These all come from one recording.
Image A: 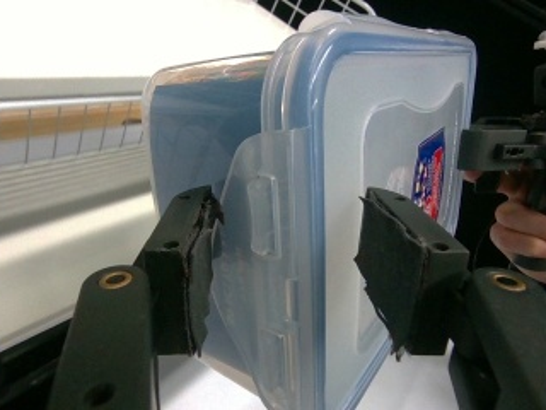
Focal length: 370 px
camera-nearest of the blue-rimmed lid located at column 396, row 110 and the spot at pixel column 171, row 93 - the spot at pixel column 171, row 93
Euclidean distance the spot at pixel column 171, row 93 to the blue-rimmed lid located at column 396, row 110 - 3.2 inches
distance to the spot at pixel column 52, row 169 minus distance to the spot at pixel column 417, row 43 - 7.6 inches
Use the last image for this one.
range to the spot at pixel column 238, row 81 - 3.8 inches
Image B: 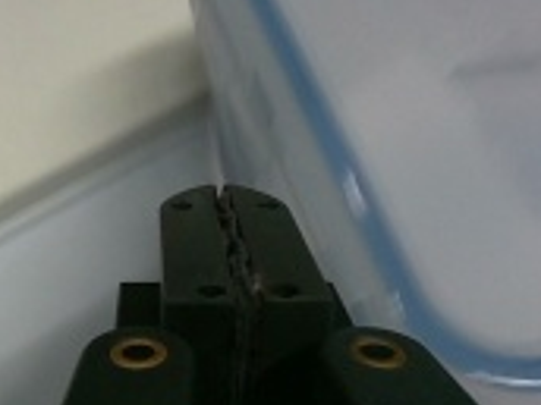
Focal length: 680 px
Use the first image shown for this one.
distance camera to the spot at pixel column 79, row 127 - 15.0 inches
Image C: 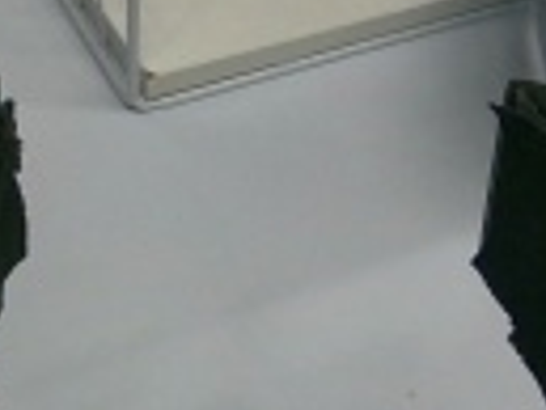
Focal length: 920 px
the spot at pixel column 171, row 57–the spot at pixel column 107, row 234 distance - 2.7 inches
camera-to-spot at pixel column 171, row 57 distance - 11.4 inches
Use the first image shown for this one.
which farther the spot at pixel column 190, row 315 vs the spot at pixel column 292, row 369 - the spot at pixel column 292, row 369
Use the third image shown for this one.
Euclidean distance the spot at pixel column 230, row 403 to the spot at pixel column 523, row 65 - 6.6 inches
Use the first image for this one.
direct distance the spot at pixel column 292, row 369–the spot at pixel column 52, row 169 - 12.9 inches
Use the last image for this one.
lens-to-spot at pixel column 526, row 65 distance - 12.8 inches
